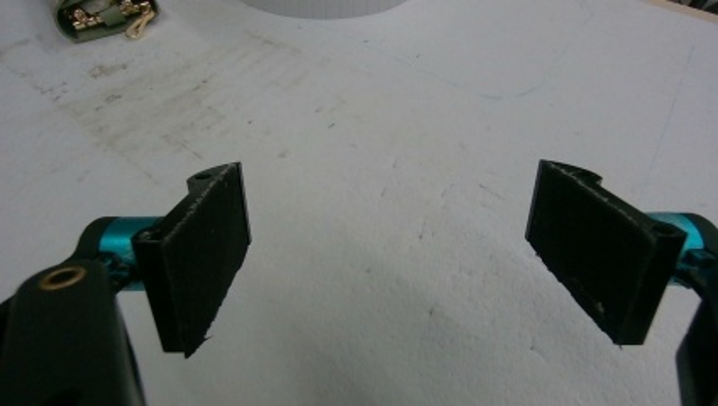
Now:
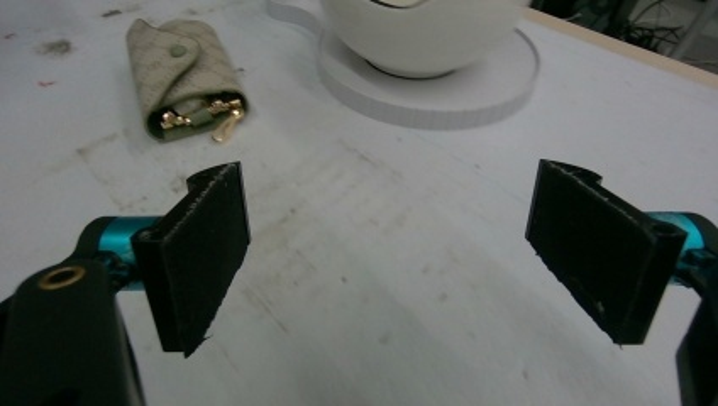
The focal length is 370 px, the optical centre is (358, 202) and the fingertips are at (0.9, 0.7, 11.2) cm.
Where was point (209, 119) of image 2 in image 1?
[121, 21]
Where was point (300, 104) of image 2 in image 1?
[208, 6]
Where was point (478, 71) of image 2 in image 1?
out of view
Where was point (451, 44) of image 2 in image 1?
out of view
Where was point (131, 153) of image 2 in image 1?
[46, 52]
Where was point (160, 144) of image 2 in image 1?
[74, 44]
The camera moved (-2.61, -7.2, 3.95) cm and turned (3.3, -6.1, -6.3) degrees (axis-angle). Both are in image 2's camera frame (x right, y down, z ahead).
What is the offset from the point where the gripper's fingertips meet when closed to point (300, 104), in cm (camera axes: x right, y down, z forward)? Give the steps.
In image 1: (208, 6)
Lens distortion: small
Without the rotation = (208, 6) rotated by (-3.3, 6.1, 6.3) degrees = (275, 26)
Disparity in y = 26 - 104 = -78 px
Pixels from centre = 26 - 202 = -176 px
Depth = (focal length * move down - pixels from centre * move ahead) / disparity = (370 * (-7.2) - (-176) * 3.95) / (-78) = (-2664 - (-695.2)) / (-78) = -1968.8 / (-78) = 25.2 cm
Right of the camera = (x - centre x) * depth / focal length = (300 - 358) * 25.2 / 370 = -4.0 cm
Down from the camera = (y - centre y) * depth / focal length = (104 - 202) * 25.2 / 370 = -6.7 cm
From the fingertips = (right, down, depth) - fingertips = (-4.0, -6.7, 25.2) - (0.9, 0.7, 11.2) = (-4.9, -7.4, 14.0) cm
Between the fingers? no
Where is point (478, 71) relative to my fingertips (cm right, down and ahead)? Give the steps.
In image 1: out of view, so can't triangulate
Depth ≈ 25.7 cm
Right of the camera = (x - centre x) * depth / focal length = (478 - 358) * 25.7 / 370 = 8.3 cm
Down from the camera = (y - centre y) * depth / focal length = (71 - 202) * 25.7 / 370 = -9.1 cm
From the fingertips = (right, down, depth) - fingertips = (8.3, -9.1, 25.7) - (0.9, 0.7, 11.2) = (7.4, -9.8, 14.5) cm
Between the fingers? no
